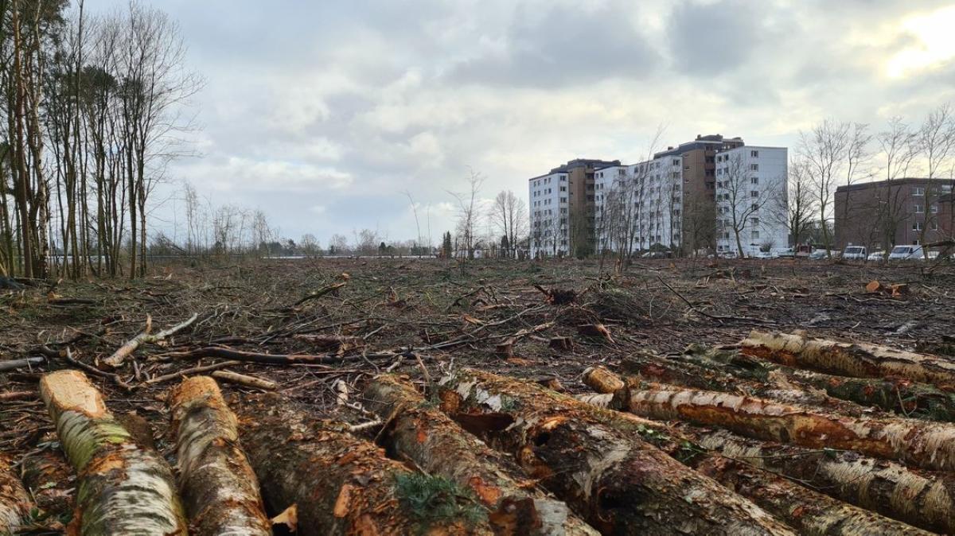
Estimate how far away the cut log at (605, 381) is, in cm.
472.7
